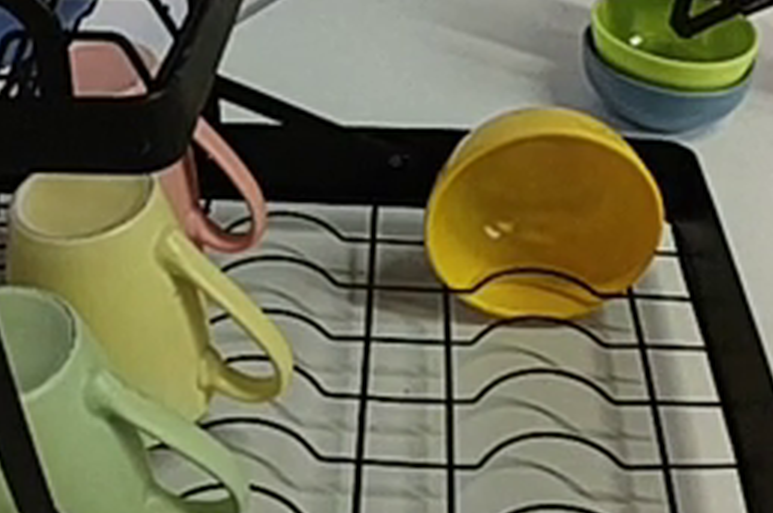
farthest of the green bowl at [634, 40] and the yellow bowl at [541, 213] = The green bowl
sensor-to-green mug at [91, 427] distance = 30.8 cm
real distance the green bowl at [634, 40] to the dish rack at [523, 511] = 37.8 cm
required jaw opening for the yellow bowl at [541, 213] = 10.9 cm
